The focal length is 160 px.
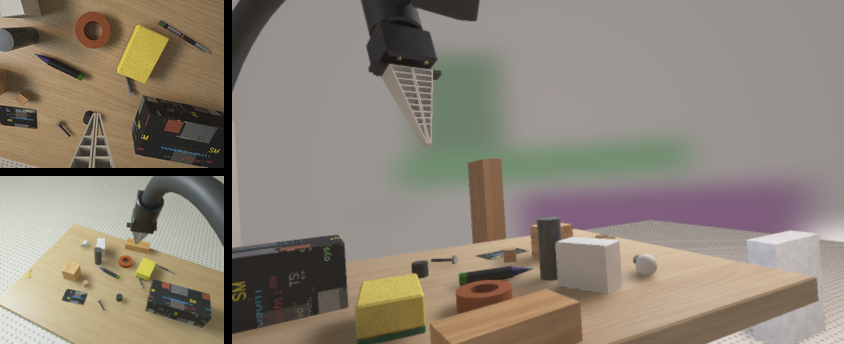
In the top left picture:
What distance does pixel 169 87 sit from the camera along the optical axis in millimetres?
326

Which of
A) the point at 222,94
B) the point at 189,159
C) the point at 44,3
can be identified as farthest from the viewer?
the point at 222,94

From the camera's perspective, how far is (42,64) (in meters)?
0.312

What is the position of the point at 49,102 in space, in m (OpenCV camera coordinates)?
(-0.137, 0.041, 0.344)

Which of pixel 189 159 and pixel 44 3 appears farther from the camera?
pixel 189 159

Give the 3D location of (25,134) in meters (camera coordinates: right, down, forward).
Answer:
(-0.209, 0.123, 0.378)

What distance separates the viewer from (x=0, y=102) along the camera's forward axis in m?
0.346

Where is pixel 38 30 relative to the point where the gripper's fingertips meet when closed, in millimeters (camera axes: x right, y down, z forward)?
(-123, -130, 148)

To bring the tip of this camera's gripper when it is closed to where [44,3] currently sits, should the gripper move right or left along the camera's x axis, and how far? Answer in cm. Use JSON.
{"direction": "left", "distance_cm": 10.5}

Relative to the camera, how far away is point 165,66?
31.1 cm

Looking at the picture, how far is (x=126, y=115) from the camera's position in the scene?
1.158 feet

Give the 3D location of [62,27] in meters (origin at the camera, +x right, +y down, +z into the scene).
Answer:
(-0.090, -0.104, 0.286)

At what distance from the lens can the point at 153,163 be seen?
0.405 meters

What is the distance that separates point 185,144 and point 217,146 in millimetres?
57

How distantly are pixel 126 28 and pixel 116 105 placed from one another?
0.161 m

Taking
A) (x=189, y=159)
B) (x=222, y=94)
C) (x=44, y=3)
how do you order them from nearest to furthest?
(x=44, y=3)
(x=189, y=159)
(x=222, y=94)

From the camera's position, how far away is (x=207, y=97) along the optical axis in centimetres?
33.3

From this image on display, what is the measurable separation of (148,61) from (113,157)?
0.267 meters

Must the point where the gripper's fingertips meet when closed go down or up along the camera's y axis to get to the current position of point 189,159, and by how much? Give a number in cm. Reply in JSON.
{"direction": "down", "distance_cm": 11.4}

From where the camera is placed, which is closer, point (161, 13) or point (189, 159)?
point (161, 13)

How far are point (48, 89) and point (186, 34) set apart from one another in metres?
0.297

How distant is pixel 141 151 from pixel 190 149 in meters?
0.093

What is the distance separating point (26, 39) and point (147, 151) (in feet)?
0.948

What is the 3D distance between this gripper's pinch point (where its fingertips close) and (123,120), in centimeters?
22.8

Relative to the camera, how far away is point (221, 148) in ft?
0.944

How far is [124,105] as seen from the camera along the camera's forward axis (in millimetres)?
344
